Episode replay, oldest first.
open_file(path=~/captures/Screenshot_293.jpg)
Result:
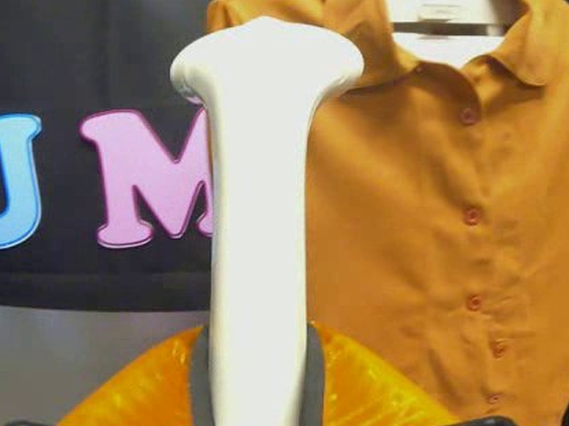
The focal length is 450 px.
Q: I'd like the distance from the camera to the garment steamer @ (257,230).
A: Around 12.3 cm
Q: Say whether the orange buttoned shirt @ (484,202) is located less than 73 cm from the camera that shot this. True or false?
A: True
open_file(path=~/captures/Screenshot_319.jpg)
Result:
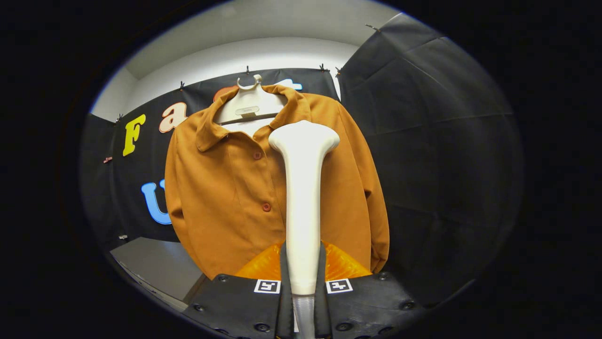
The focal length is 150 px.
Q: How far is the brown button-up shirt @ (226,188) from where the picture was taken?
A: Around 24.6 cm
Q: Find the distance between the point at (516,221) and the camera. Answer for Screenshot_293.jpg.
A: Around 38.7 cm
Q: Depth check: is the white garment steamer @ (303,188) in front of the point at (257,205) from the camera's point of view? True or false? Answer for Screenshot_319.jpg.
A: True
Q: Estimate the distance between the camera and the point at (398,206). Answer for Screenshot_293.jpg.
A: Around 37.4 cm
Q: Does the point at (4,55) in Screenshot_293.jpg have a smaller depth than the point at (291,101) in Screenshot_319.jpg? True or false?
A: False
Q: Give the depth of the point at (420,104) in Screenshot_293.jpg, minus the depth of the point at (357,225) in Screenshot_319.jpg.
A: 9.2 cm
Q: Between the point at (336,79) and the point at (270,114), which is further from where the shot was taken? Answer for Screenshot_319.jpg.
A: The point at (336,79)
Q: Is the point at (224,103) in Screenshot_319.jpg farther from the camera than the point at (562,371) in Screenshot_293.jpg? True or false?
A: False
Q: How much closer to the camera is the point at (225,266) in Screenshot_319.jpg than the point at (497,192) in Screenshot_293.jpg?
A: 16.1 cm
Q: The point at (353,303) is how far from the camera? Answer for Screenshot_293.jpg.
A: Around 38.0 cm
